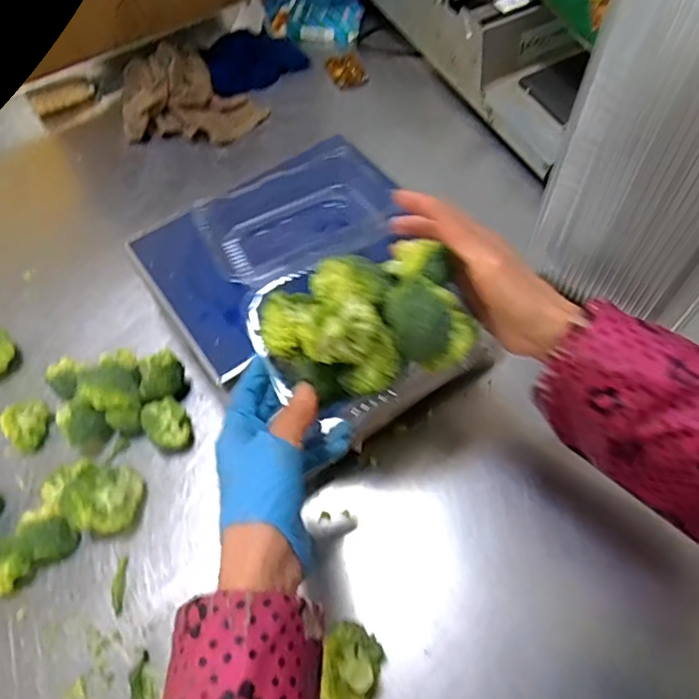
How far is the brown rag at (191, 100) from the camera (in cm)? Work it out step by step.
Endpoints: (121, 108), (269, 108)
True span ≈ 22.0 cm
Span in the image = 269 - 121 = 148 px
Focal length ≈ 540 px
Depth = focal length * true span / span in the image = 540 * 22.0 / 148 = 80.3 cm
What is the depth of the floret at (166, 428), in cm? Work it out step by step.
Endpoints: (155, 401), (173, 454)
True span ≈ 5.8 cm
Span in the image = sqrt((173 - 155)^2 + (454 - 401)^2) = 56 px
Depth = focal length * true span / span in the image = 540 * 5.8 / 56 = 55.9 cm
